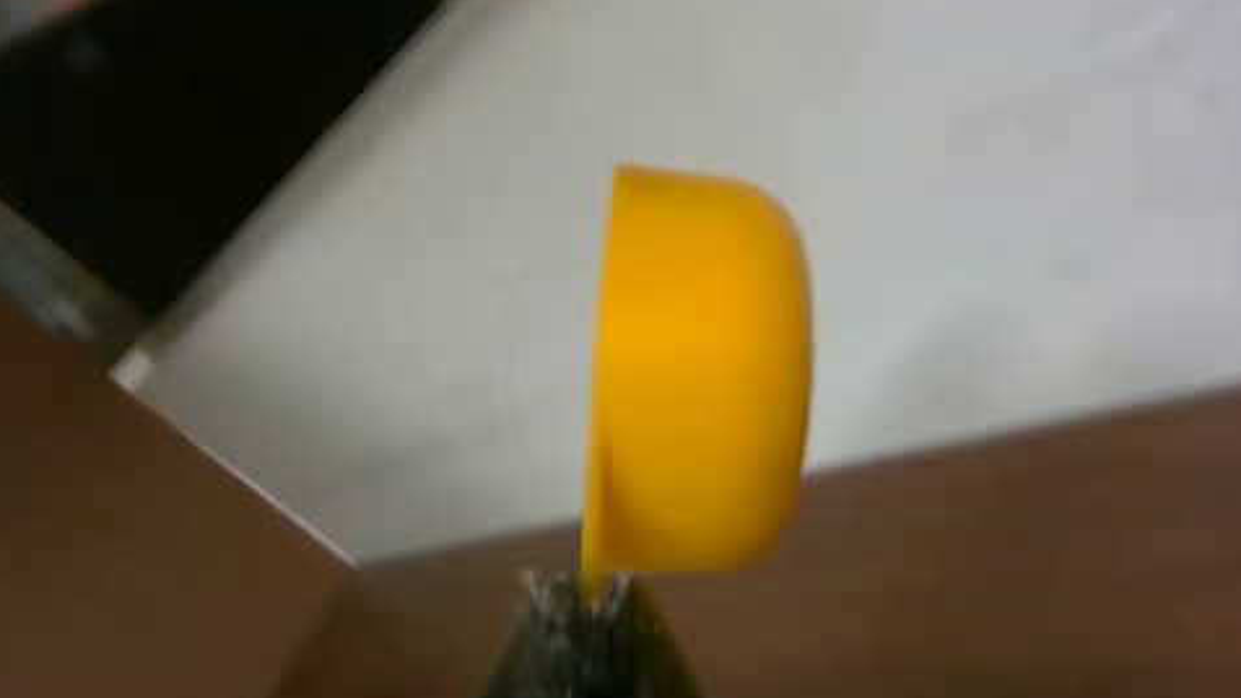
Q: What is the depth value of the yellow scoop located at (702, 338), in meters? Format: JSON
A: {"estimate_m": 0.095}
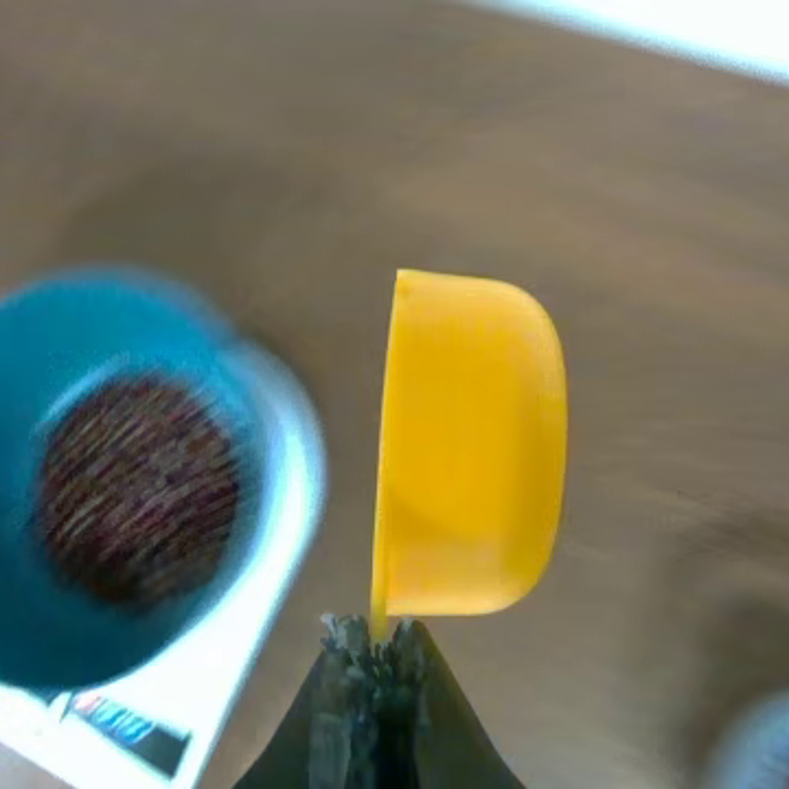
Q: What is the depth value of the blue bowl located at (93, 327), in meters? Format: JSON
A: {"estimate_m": 0.331}
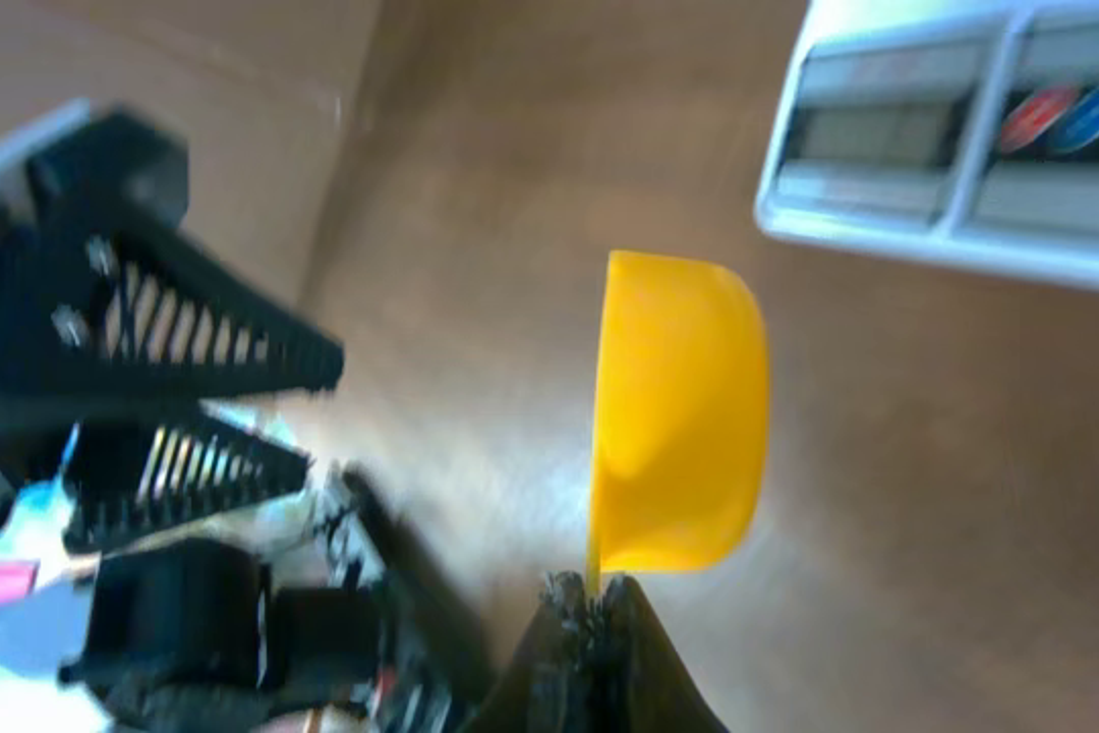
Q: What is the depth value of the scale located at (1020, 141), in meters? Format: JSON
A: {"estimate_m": 0.174}
